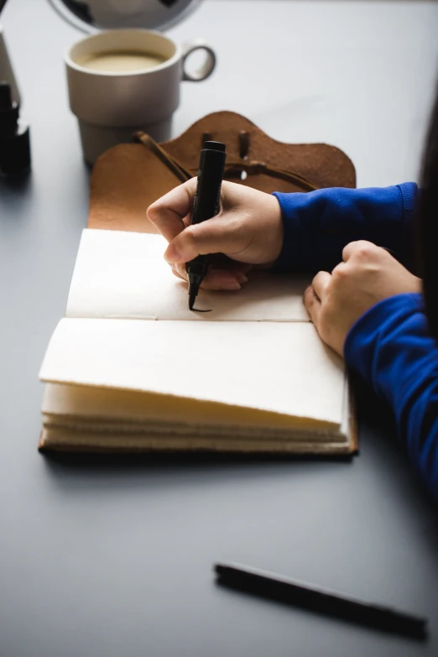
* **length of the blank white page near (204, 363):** 17.1 cm
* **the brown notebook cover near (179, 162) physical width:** 19.6 cm
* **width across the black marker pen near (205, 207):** 1.5 cm
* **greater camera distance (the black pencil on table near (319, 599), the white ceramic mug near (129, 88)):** the white ceramic mug
